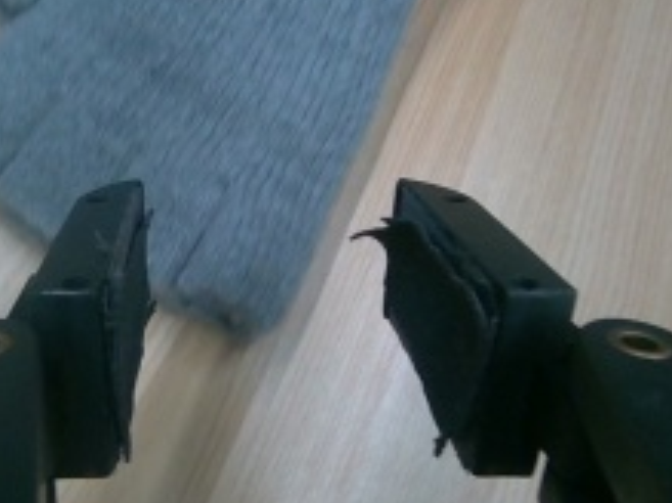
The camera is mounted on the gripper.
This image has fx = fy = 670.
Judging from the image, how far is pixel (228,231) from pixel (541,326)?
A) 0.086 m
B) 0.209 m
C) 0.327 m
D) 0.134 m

A)

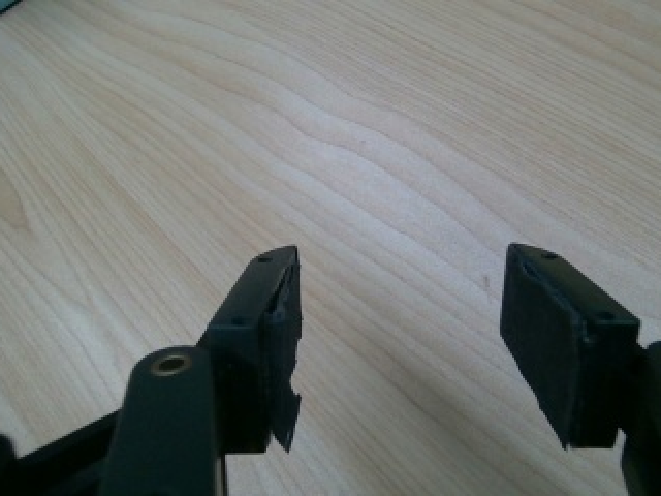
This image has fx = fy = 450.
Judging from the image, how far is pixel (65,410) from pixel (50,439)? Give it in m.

0.009 m.

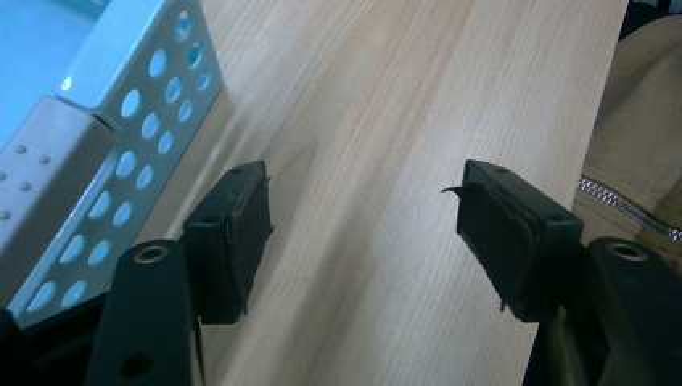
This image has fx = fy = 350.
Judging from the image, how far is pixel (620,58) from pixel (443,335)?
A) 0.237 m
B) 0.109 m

A)

